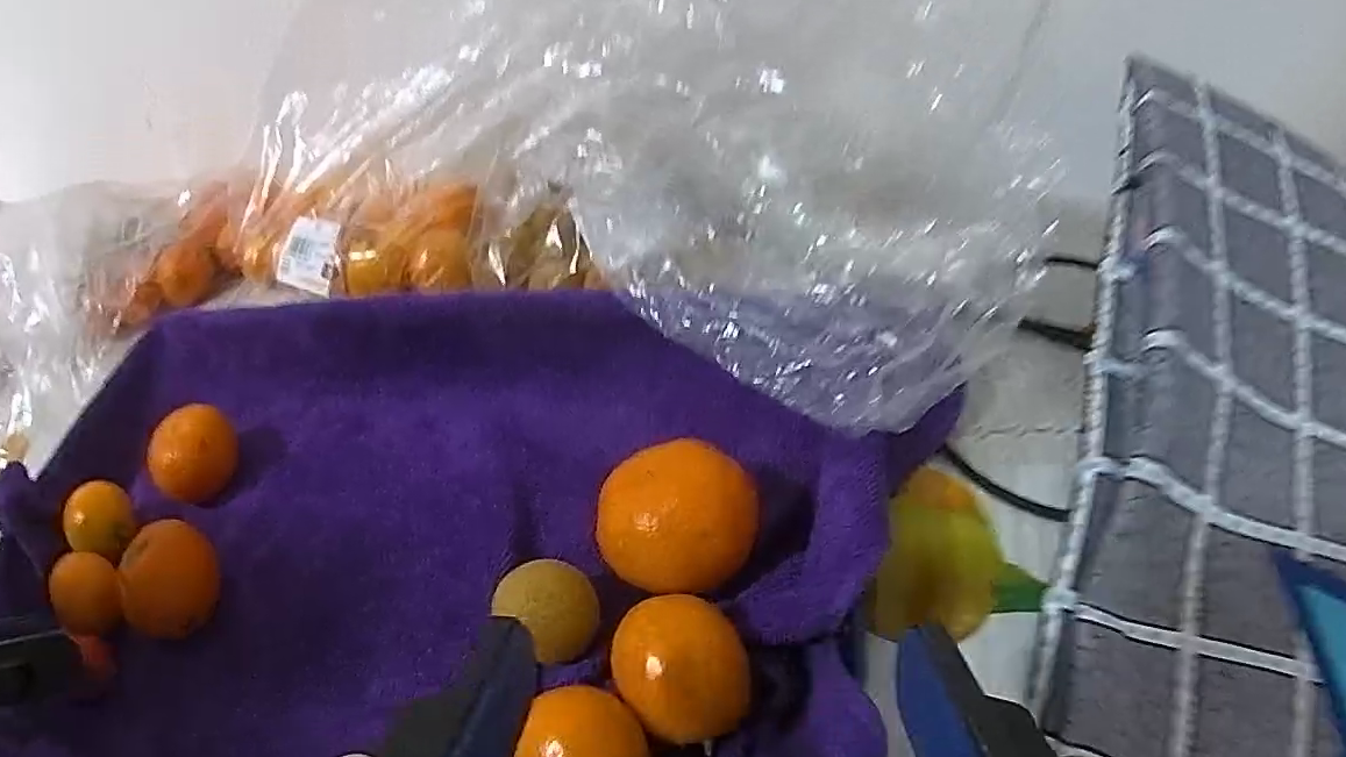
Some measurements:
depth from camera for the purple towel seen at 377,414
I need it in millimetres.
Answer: 259mm or so.
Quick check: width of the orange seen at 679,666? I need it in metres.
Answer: That'd be about 0.032m.
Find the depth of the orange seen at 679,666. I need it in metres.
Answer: Around 0.154m.
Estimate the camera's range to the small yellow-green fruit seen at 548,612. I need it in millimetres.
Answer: Looks like 172mm.
